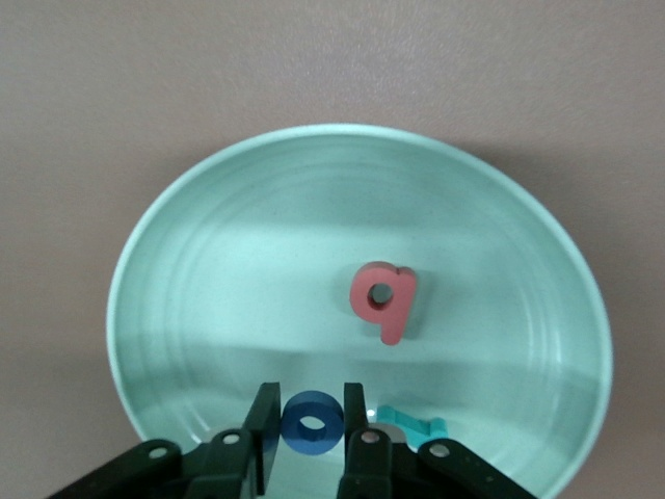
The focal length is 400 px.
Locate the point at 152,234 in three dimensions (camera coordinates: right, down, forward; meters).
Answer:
(-0.071, -0.008, 0.155)

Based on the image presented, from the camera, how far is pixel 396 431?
0.16m

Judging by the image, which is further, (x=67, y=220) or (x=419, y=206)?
(x=67, y=220)

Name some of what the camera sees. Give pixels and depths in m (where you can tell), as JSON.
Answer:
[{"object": "teal hook", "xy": [420, 427], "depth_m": 0.183}, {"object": "red letter", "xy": [382, 299], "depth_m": 0.168}, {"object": "blue ring", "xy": [312, 422]}]

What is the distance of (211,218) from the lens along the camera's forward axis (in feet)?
0.53

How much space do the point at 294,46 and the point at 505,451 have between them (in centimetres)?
18.8

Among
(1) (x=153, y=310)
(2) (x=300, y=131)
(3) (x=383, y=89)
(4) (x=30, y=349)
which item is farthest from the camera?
(4) (x=30, y=349)

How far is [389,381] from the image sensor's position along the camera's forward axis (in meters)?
0.18

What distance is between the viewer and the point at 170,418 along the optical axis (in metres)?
0.19

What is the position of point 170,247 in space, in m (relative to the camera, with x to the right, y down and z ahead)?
(-0.067, -0.002, 0.163)

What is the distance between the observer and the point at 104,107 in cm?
16.4

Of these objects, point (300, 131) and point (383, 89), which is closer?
point (300, 131)

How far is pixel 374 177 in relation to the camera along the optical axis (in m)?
0.15

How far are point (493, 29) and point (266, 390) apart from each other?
0.15 meters

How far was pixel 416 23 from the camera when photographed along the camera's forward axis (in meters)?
0.14

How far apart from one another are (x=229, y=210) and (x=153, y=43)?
70 mm

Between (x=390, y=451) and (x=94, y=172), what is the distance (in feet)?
0.54

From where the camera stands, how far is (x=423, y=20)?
0.462ft
